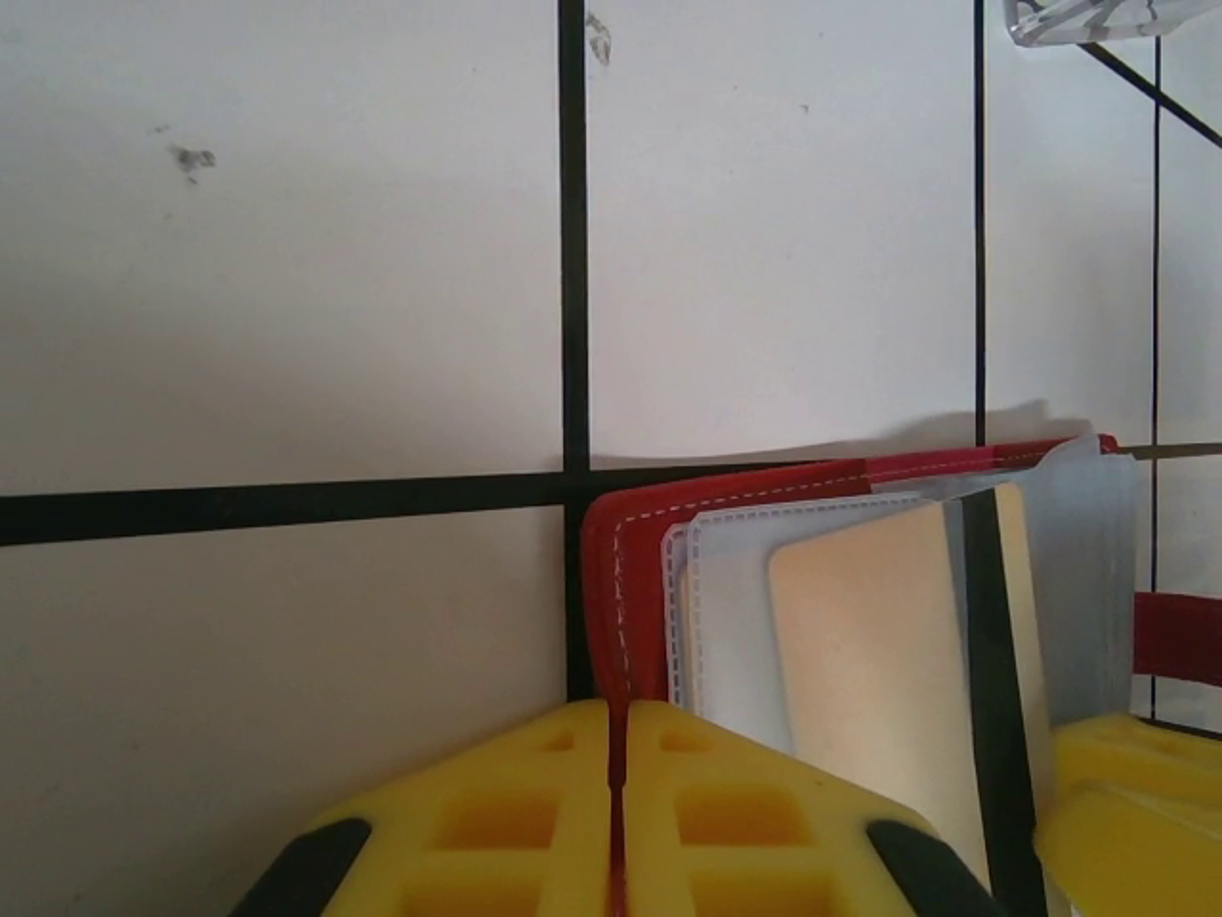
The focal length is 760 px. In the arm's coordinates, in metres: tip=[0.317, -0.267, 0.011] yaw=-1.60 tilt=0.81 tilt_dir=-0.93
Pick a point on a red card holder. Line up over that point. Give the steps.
Red card holder: pixel (640, 574)
Going straight down, the gripper lands at: (602, 731)
Error right in the image: about 0.001 m
Error up in the image: about 0.020 m
Image right, in the arm's axes = (cos(yaw), sin(yaw)) = (cos(-1.60), sin(-1.60)) = (-0.029, -1.000)
Image up, in the arm's axes = (-sin(yaw), cos(yaw)) = (1.000, -0.029)
Move = error right * image right + error up * image up = 0.001 * (-0.029, -1.000) + 0.020 * (1.000, -0.029) = (0.020, -0.002) m
Goal = tip + move = (0.317, -0.267) + (0.020, -0.002) = (0.337, -0.269) m
Length of the move = sqrt(0.020^2 + (-0.002)^2) = 0.02010 m
Lined up to begin with (within 0.02 m)? 0.02010 >= 0.02, so no
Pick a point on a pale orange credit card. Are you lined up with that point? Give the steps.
Pale orange credit card: pixel (869, 660)
Going straight down, the gripper lands at: (602, 731)
Error right in the image: about 0.042 m
Error up in the image: about 0.004 m
Image right, in the arm's axes = (cos(yaw), sin(yaw)) = (cos(-1.60), sin(-1.60)) = (-0.029, -1.000)
Image up, in the arm's axes = (-sin(yaw), cos(yaw)) = (1.000, -0.029)
Move = error right * image right + error up * image up = 0.042 * (-0.029, -1.000) + 0.004 * (1.000, -0.029) = (0.003, -0.042) m
Goal = tip + move = (0.317, -0.267) + (0.003, -0.042) = (0.320, -0.309) m
Length of the move = sqrt(0.003^2 + (-0.042)^2) = 0.042 m
Lined up (within 0.02 m)? 0.042 >= 0.02, so no
